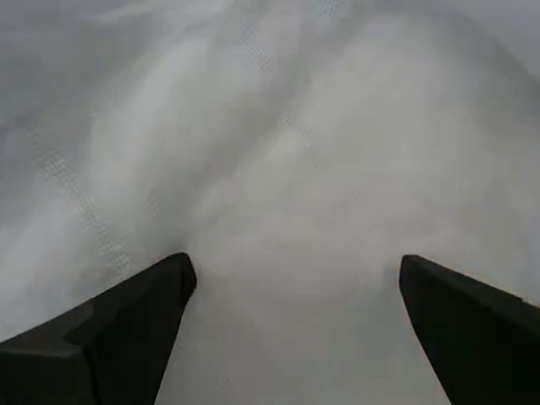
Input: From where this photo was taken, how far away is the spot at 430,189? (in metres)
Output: About 0.135 m
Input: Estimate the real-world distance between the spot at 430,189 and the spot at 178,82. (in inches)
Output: About 3.8 in
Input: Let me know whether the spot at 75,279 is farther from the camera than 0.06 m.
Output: Yes
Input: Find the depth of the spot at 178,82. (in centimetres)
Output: About 11.3 cm
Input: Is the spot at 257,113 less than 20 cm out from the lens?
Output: Yes
